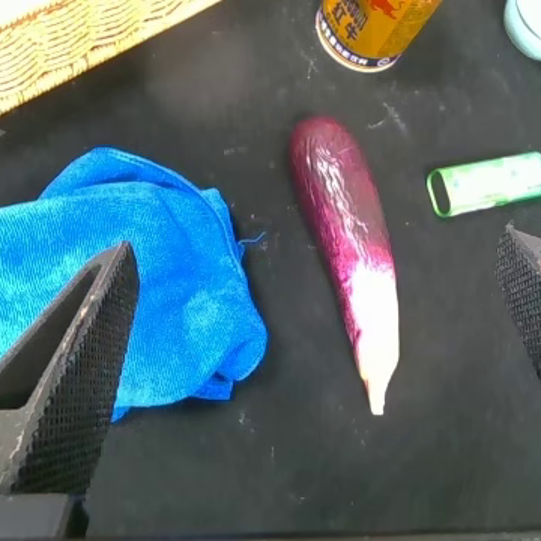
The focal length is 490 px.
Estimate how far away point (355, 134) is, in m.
0.318
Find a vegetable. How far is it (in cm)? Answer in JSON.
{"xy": [335, 188], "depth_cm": 26.8}
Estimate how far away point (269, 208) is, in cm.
29.3
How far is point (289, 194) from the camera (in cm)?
29.8
